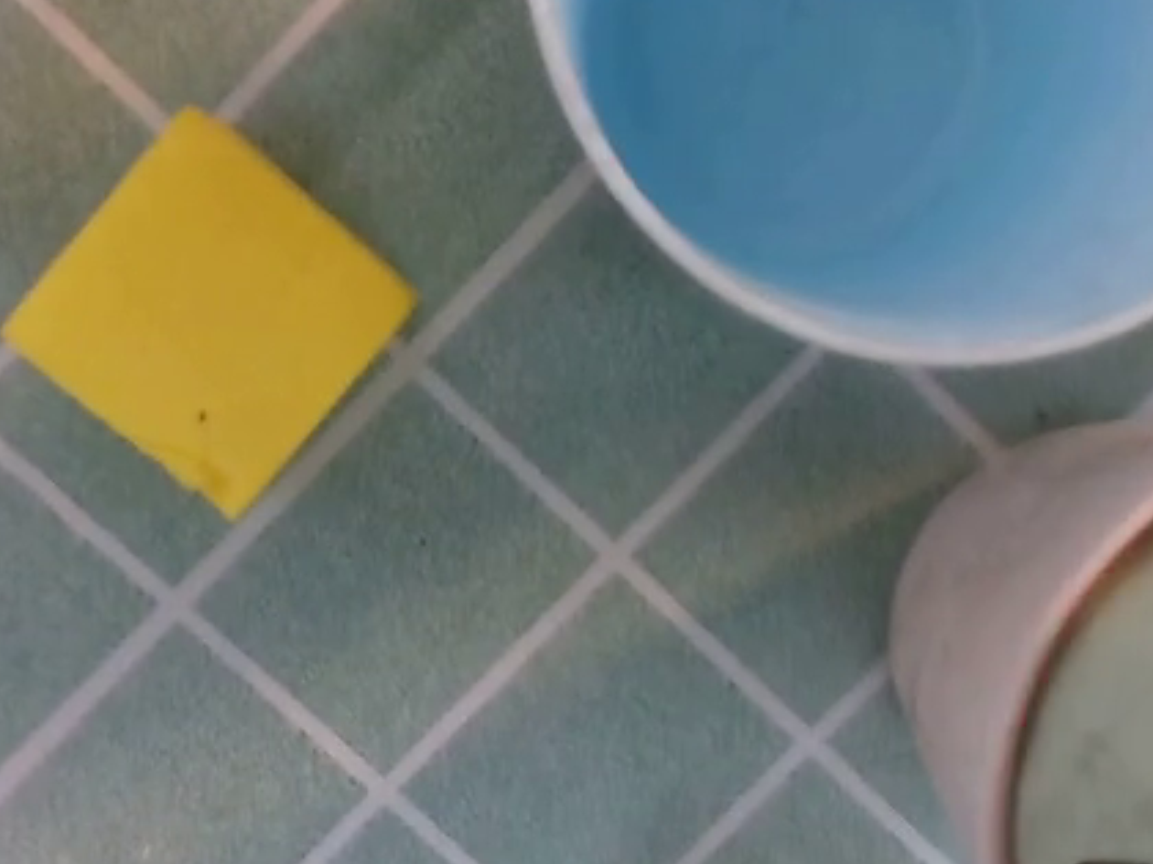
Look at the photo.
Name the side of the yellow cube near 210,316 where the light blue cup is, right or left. right
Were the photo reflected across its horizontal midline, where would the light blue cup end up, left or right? right
